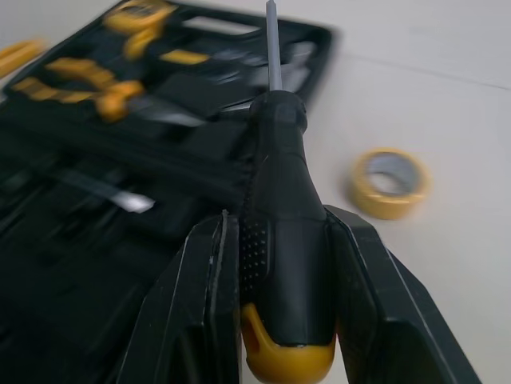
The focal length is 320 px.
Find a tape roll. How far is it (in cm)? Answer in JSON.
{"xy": [389, 179], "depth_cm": 21.7}
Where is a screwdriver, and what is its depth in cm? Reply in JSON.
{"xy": [288, 318], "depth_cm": 6.7}
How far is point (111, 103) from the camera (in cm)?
22.8
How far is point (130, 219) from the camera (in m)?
0.190
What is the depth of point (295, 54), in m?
0.272
